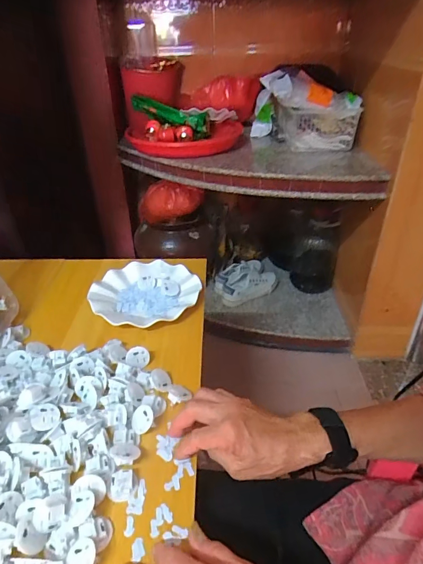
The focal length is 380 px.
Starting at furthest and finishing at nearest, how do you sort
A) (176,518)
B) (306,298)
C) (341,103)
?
(306,298)
(341,103)
(176,518)

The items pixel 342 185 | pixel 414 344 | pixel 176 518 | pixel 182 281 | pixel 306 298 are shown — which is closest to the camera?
pixel 176 518

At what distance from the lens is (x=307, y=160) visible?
1081mm

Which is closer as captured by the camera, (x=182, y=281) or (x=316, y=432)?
(x=316, y=432)

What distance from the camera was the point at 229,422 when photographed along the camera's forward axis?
1.257ft

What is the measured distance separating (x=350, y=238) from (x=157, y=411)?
94.0 centimetres

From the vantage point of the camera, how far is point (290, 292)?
4.677 feet

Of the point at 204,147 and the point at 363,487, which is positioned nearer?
the point at 363,487

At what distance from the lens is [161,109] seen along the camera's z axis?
3.794 feet

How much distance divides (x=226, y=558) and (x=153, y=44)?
1.51 metres

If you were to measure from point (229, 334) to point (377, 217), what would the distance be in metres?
0.59

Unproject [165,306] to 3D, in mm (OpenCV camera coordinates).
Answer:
(-78, 41, 647)

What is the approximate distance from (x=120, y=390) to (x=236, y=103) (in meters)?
1.03

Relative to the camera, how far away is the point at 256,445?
37.6 cm

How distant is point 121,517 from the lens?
37.8 cm

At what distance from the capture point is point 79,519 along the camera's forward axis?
36.0 centimetres

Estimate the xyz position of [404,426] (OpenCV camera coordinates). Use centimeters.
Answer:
(19.8, 14.8, 39.1)

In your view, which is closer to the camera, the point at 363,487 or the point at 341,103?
the point at 363,487

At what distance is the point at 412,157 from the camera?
32.99 inches

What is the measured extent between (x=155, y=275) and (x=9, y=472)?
38.2cm

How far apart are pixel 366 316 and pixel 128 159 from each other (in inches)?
34.53

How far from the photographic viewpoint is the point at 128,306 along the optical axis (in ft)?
2.14

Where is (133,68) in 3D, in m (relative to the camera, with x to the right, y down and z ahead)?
(-0.235, -0.643, 1.148)
